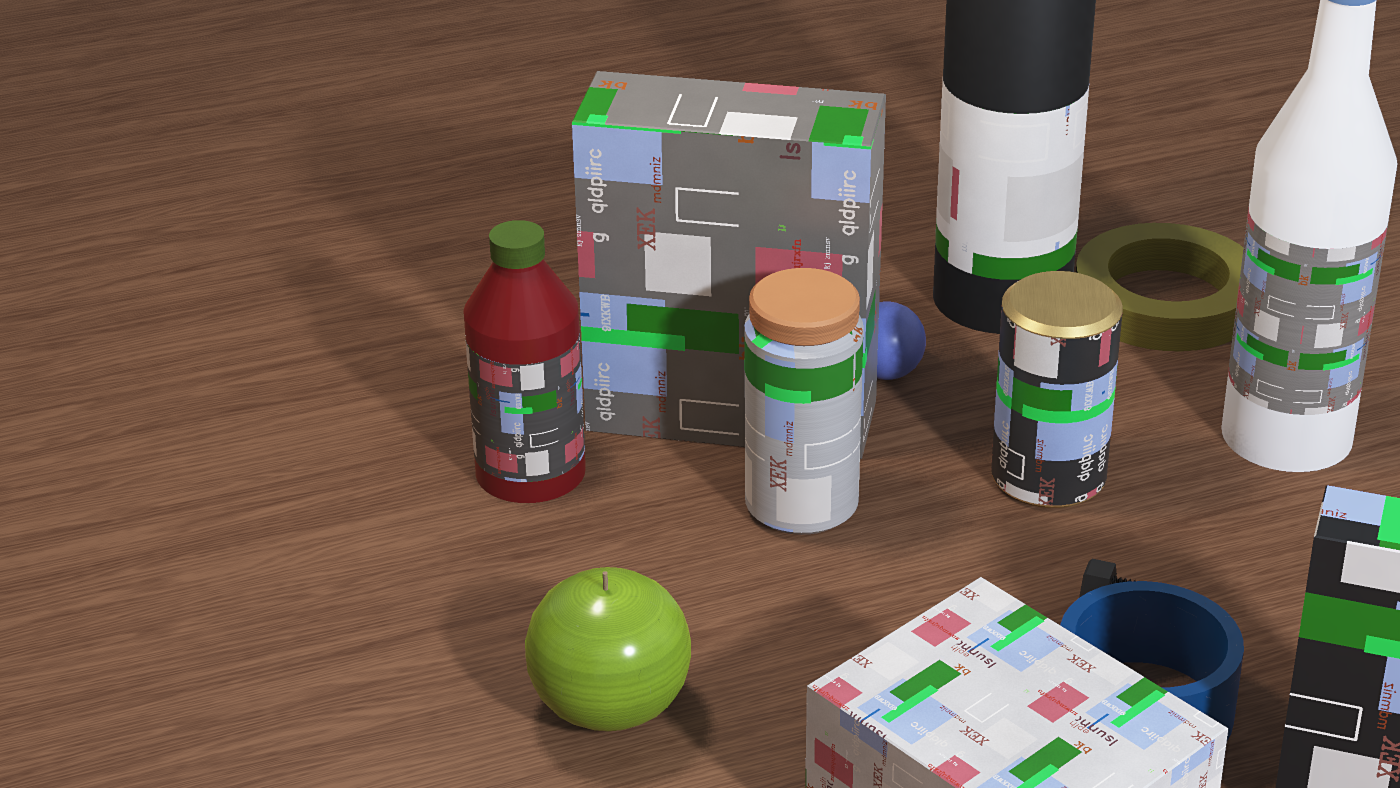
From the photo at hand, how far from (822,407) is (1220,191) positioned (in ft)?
1.599

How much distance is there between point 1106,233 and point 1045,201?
11.6 cm

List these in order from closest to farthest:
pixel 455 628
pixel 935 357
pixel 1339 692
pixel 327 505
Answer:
1. pixel 1339 692
2. pixel 455 628
3. pixel 327 505
4. pixel 935 357

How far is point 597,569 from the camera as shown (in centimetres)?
131.5

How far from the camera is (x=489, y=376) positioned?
1440 millimetres

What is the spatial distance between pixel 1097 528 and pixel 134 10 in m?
0.944

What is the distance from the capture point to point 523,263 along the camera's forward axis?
4.636ft

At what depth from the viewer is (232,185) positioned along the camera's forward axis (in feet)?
5.870

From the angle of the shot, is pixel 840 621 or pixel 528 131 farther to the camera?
pixel 528 131

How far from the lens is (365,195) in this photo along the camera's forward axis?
1776 millimetres

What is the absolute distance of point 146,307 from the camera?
1.660 meters

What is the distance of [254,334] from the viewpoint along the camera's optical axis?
1.633 m

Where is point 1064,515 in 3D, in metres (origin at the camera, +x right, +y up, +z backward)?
(0.206, -0.069, -1.467)

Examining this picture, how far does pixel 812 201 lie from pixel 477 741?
0.348 metres

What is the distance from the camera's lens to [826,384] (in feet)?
4.572

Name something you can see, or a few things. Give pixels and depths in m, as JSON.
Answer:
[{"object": "bottle", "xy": [524, 372], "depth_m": 1.432}, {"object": "jar", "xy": [803, 400], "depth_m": 1.397}]

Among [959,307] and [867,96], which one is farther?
[959,307]

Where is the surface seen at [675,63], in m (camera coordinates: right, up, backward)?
(-0.018, 0.246, -1.933)
